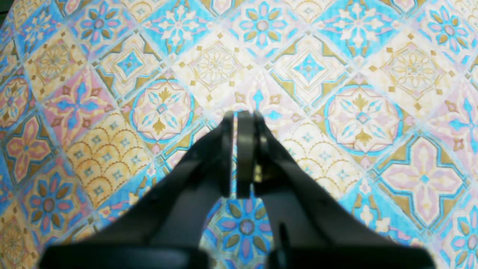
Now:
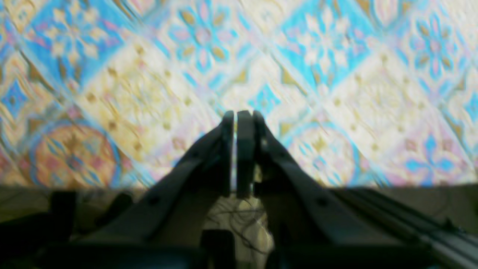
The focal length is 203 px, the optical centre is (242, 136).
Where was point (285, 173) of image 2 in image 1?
on the gripper
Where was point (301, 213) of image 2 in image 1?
on the gripper
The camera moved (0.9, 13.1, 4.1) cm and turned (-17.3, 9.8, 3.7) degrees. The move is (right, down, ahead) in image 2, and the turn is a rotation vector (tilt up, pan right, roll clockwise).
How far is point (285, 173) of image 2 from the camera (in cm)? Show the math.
In image 1: it moves with the camera, so can't triangulate
Estimated depth ≈ 7.5 cm
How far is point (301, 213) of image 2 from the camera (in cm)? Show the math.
In image 1: it moves with the camera, so can't triangulate
Estimated depth ≈ 6.3 cm
